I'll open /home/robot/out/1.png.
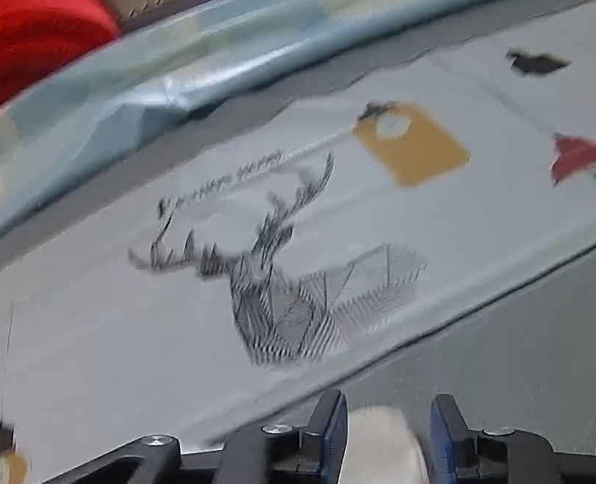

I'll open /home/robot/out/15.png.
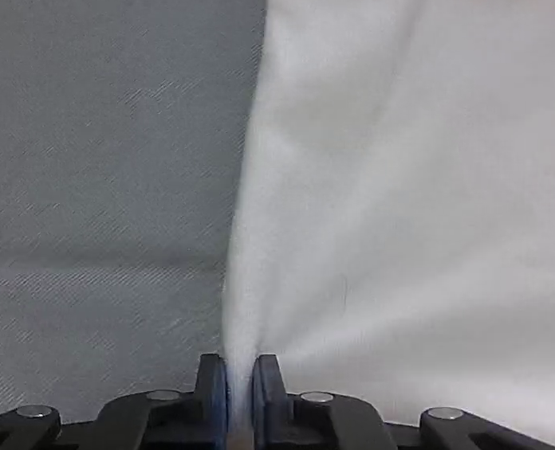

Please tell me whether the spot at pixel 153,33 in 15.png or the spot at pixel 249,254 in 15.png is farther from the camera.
the spot at pixel 153,33 in 15.png
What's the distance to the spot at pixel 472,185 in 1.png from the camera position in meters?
The depth is 0.38 m.
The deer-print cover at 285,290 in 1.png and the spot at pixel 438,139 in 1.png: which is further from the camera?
The spot at pixel 438,139 in 1.png lies farther out.
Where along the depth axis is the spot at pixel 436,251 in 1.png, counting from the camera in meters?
Looks like 0.35 m.
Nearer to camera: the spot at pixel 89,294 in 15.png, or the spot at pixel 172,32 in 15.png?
Going with the spot at pixel 89,294 in 15.png.
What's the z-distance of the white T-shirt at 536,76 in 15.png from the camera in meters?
0.20 m.
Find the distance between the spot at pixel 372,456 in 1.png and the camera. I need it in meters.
Its depth is about 0.25 m.
